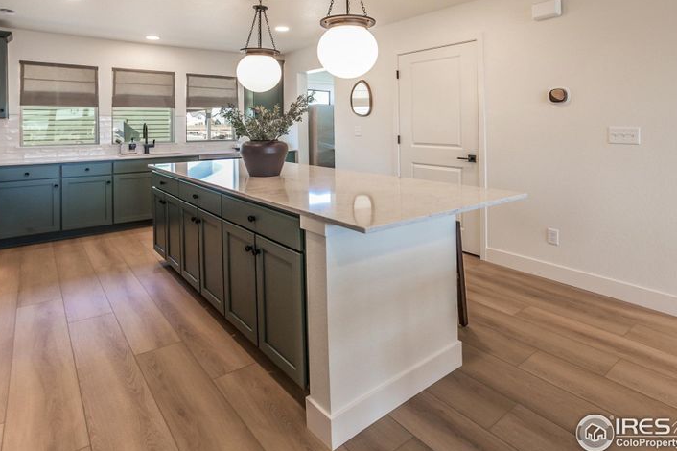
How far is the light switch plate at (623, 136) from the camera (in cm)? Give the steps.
Opposite edges: (607, 134), (640, 135)
Physical size: about 22.8 cm
Size in the image = sqrt((640 - 607)^2 + (135 - 134)^2) = 33 px
Focal length: about 430 px
Depth = focal length * physical size / size in the image = 430 * 22.8 / 33 = 297.1 cm
